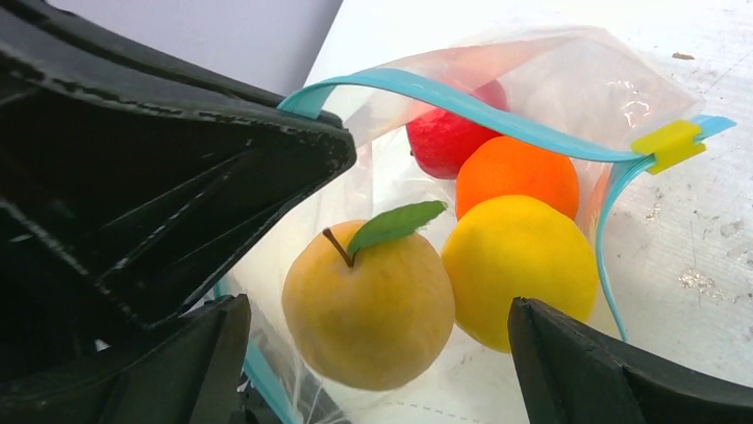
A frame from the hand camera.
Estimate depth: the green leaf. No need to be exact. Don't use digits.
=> seven inches
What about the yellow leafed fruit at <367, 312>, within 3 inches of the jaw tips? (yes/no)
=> yes
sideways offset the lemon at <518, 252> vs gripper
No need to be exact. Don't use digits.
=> right: two inches
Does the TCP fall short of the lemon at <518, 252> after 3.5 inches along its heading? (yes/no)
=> no
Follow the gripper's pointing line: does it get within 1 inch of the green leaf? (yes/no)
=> yes
